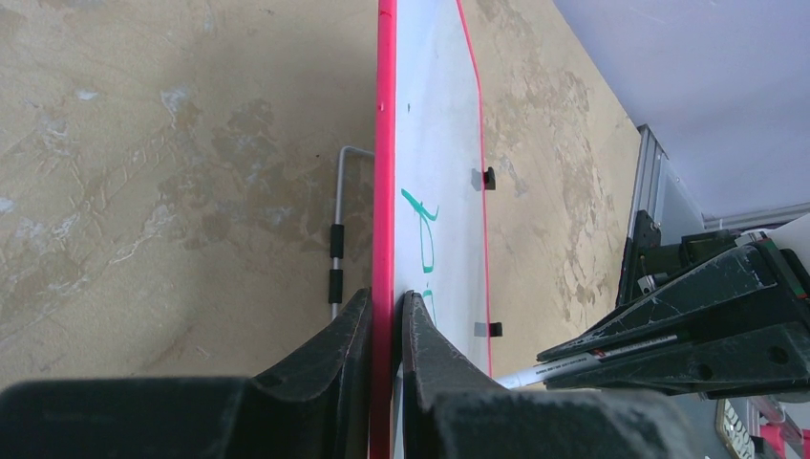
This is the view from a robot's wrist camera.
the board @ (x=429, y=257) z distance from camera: 18.4 centimeters
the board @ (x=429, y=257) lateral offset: right 1.6 centimeters
